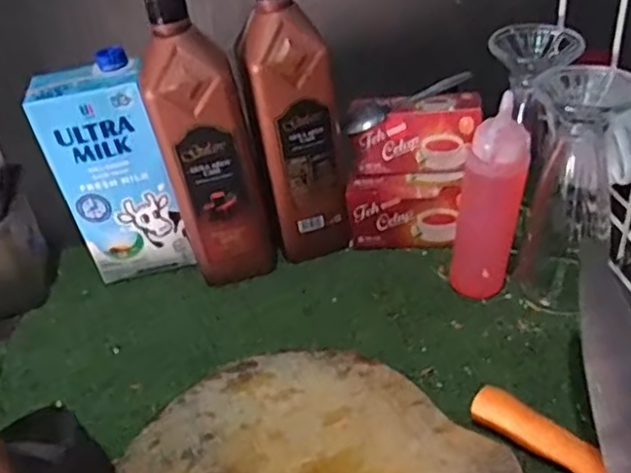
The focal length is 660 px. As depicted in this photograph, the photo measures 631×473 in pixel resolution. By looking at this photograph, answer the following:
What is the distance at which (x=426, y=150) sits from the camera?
61.5 cm

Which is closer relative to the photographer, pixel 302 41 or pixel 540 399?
pixel 540 399

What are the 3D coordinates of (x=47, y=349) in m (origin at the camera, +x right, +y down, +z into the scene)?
(-0.240, 0.102, 0.604)

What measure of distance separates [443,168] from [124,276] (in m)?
0.33

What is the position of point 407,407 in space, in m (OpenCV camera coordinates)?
(0.066, 0.123, 0.466)

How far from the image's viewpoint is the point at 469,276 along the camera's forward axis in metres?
0.56

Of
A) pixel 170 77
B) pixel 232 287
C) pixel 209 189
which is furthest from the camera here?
pixel 232 287

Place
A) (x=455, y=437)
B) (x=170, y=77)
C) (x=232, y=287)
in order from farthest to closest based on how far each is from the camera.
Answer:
(x=232, y=287)
(x=170, y=77)
(x=455, y=437)

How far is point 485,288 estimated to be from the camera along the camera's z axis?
561mm

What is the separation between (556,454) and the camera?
0.42 metres

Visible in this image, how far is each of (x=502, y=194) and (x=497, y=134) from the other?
0.06m

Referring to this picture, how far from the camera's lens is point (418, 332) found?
0.55 m

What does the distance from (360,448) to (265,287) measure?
21.9cm

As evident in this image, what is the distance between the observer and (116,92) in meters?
0.56

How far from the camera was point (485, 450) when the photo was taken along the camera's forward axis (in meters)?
0.43

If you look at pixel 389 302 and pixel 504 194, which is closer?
pixel 504 194

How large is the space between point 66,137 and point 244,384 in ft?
0.85

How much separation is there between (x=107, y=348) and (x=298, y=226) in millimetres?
204

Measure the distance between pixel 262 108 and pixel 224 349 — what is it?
0.679 feet

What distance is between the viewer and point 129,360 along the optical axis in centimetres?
57.7

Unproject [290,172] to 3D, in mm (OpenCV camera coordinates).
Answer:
(-22, -56, 593)

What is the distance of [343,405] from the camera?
1.569 feet

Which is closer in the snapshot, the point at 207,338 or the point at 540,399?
the point at 540,399
